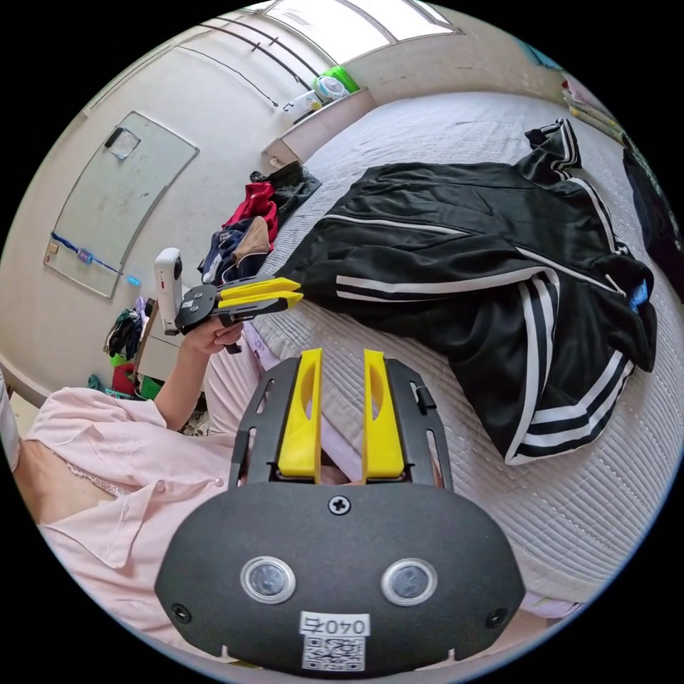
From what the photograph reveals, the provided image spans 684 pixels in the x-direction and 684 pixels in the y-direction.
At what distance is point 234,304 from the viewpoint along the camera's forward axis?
0.734 feet

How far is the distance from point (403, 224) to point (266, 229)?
0.453 meters

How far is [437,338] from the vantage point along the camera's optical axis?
20.7cm

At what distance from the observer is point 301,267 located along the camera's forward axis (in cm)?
39.5

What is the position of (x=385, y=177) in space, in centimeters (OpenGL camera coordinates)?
(10.5, 42.2, -37.1)

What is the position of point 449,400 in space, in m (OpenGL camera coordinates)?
(0.113, -0.052, -0.191)

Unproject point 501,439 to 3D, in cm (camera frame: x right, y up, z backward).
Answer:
(14.8, -8.2, -13.9)

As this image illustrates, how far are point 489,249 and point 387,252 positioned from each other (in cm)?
14.3

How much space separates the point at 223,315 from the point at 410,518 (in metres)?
0.256

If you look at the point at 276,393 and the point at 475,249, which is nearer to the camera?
the point at 276,393

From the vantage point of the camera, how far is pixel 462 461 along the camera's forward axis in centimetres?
16.2

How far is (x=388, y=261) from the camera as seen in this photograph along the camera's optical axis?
0.266 m

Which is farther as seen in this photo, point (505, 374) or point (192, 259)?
point (192, 259)

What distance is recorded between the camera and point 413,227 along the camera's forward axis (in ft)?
0.899

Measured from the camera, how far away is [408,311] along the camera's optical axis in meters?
0.236

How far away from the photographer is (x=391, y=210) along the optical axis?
0.315 metres

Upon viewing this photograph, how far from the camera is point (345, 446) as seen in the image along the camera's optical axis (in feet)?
0.807

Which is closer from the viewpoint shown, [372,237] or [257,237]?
[372,237]

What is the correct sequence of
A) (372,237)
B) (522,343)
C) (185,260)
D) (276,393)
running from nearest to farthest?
(276,393) → (522,343) → (372,237) → (185,260)

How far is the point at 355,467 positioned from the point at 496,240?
353 millimetres

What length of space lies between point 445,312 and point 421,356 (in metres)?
0.059

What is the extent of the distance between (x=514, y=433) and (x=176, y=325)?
1.287 feet

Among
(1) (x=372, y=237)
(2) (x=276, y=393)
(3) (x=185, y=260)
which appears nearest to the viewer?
(2) (x=276, y=393)
